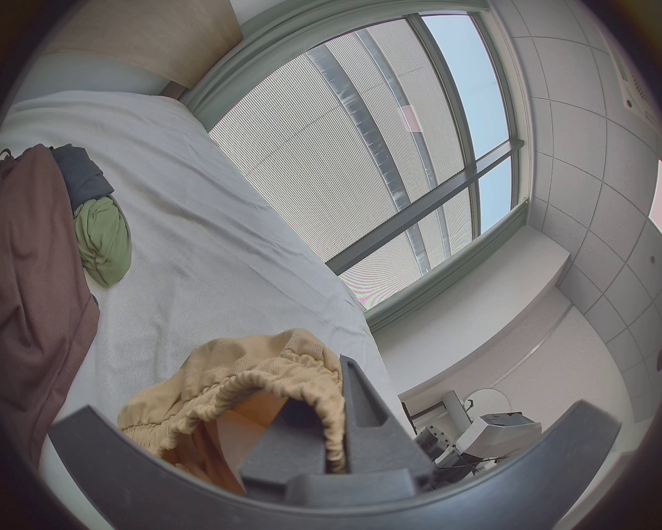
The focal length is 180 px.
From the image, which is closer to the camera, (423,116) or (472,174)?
(423,116)

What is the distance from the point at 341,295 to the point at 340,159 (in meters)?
0.944

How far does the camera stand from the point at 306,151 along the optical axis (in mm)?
1032

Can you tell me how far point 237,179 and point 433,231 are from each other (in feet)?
5.439

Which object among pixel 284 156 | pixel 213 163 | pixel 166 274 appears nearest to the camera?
pixel 166 274

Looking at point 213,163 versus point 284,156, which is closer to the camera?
point 213,163

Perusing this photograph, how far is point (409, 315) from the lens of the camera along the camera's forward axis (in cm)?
201.7

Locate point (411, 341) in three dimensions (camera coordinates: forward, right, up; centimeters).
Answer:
(184.5, 92.7, -86.2)

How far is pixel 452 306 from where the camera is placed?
5.903ft

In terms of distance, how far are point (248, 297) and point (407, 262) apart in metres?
1.624

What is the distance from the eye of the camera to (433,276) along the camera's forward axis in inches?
68.99

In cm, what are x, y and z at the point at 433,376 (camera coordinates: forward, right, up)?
(152.1, 106.8, -115.3)

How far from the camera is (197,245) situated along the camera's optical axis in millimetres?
345

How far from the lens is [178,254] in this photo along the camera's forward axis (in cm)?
28.6

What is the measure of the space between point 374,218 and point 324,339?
1.145 metres

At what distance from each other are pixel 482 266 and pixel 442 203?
1170 mm

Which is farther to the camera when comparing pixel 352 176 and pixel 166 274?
pixel 352 176

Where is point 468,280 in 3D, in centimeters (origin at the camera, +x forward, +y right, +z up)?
(184.5, 167.6, -18.1)

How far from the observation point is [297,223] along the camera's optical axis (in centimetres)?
132.2

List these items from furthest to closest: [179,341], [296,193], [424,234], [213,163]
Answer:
1. [424,234]
2. [296,193]
3. [213,163]
4. [179,341]

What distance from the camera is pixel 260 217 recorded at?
78.3 cm

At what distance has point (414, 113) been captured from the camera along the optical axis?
998 millimetres

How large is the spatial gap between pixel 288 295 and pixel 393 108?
1382 millimetres
